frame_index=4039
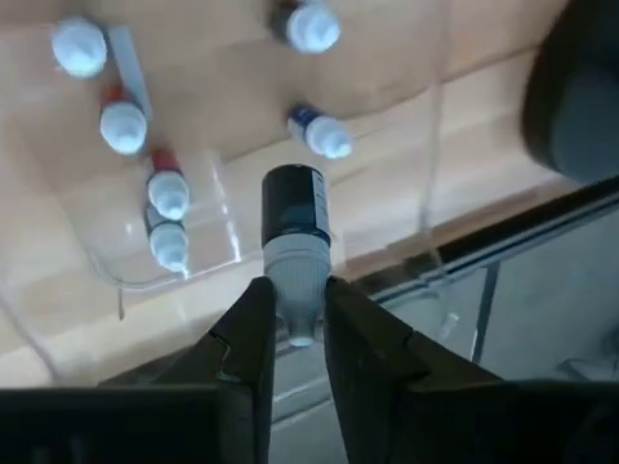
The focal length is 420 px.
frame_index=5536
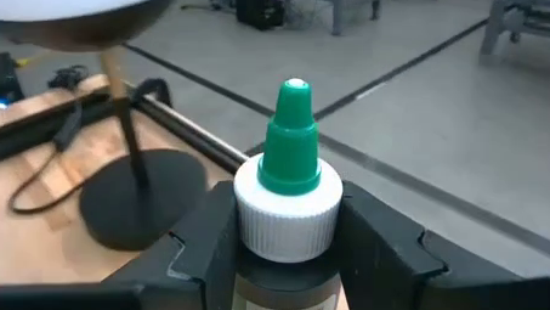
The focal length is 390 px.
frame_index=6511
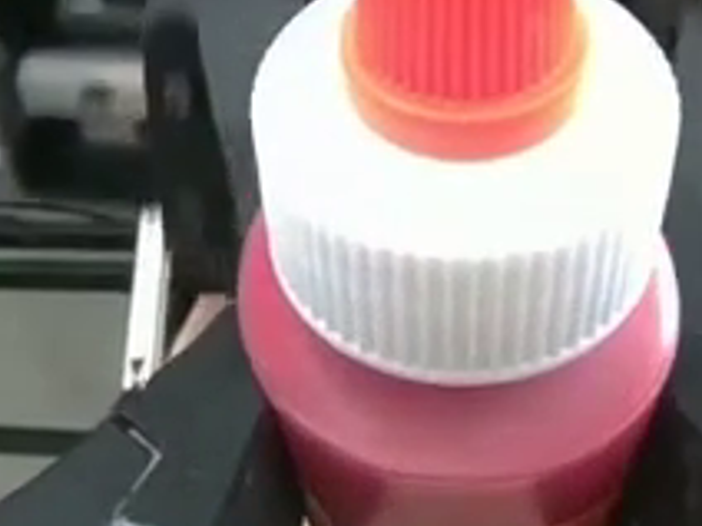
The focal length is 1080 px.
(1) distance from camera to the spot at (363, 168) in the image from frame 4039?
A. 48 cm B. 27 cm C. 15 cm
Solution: B
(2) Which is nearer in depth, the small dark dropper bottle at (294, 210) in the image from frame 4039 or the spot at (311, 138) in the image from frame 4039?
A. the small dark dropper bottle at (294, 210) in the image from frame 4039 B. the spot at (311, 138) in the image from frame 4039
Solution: A
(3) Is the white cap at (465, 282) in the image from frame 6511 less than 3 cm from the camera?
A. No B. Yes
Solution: A
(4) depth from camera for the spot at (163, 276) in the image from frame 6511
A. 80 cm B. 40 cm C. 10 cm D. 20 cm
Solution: A
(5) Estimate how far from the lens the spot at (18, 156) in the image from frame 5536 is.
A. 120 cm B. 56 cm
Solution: B
